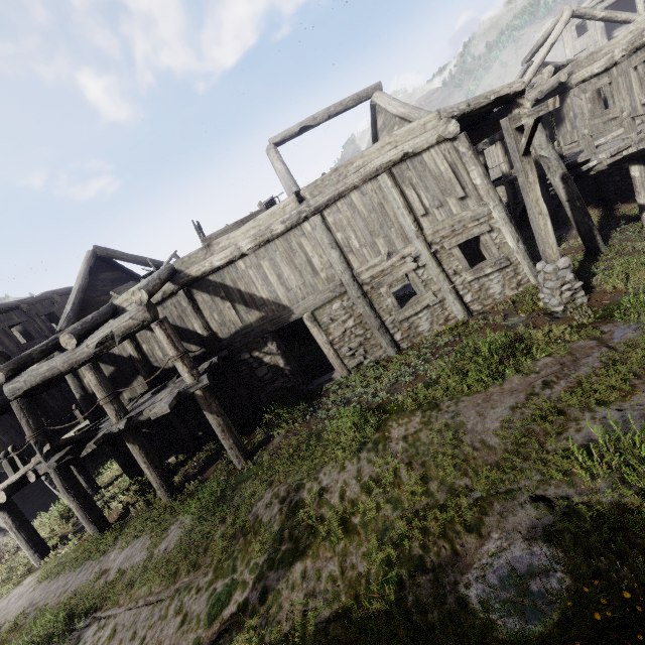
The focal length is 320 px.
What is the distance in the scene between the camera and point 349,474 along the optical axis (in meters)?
6.41

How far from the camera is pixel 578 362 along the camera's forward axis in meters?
6.12

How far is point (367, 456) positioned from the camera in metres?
6.60

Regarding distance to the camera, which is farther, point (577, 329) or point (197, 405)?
point (197, 405)

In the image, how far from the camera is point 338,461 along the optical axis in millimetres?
6840

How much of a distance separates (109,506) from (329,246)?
36.5ft

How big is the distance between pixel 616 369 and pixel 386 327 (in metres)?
5.68

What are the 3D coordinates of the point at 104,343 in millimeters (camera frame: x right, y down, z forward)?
(-5529, 524, 8172)

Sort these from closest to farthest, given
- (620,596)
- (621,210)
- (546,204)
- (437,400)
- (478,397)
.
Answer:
(620,596), (478,397), (437,400), (621,210), (546,204)

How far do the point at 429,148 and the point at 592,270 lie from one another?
582 cm

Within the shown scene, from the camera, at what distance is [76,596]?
7.14 meters

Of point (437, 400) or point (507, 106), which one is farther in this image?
point (507, 106)

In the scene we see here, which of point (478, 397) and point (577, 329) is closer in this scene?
point (478, 397)

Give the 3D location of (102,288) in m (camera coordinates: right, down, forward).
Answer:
(-9.58, -1.47, 14.02)

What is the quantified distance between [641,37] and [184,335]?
17174 millimetres

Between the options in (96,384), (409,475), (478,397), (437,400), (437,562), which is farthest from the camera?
(96,384)

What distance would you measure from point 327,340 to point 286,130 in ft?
30.6

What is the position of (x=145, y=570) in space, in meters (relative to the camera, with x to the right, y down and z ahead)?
(-3.71, 5.21, 6.76)

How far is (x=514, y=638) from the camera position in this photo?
3248 mm

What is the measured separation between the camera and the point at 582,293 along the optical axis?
8.04 metres

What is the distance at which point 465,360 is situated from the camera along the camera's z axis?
26.0 ft

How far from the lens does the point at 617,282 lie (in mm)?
7812

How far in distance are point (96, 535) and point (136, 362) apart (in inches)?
193
